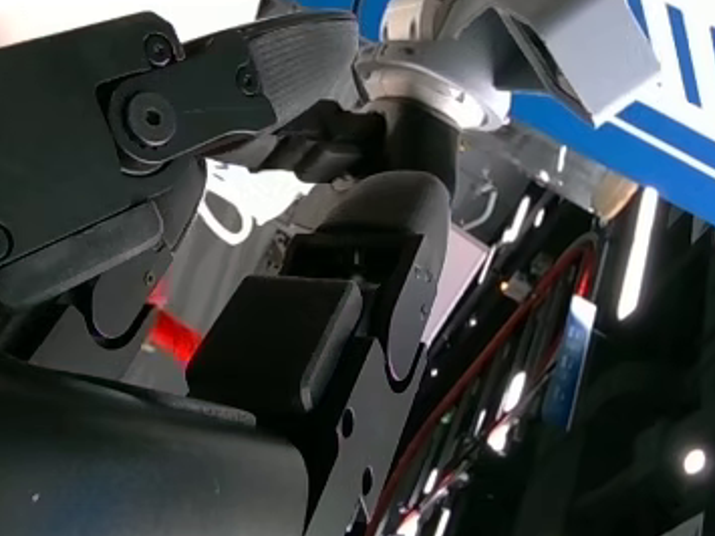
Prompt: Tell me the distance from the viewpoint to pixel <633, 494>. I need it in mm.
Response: about 3739 millimetres

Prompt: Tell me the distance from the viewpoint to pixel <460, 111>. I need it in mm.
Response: about 375 millimetres

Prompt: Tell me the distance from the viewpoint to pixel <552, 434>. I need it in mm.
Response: about 4587 millimetres

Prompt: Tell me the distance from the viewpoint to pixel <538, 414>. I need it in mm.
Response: about 4658 millimetres

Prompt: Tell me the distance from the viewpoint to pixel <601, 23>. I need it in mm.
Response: about 266 millimetres

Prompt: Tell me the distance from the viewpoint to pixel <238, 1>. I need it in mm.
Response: about 621 millimetres

